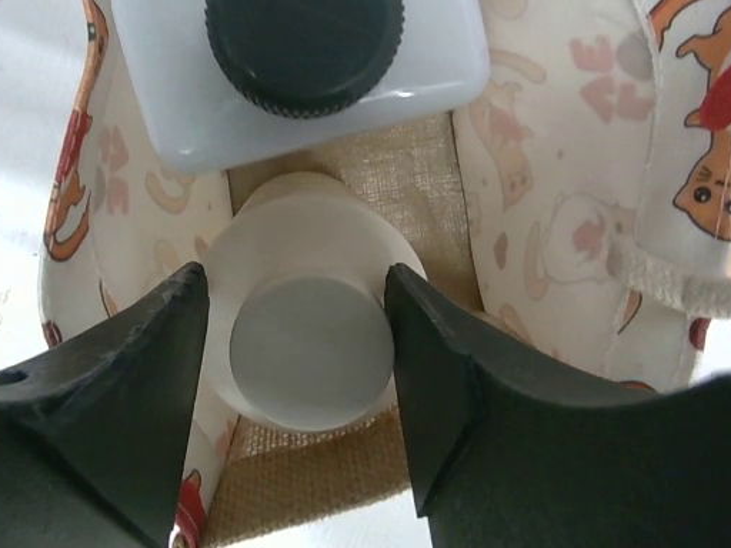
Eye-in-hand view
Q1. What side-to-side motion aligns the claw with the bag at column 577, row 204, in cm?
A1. right 9.5 centimetres

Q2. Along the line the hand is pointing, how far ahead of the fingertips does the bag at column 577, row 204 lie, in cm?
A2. 3.9 centimetres

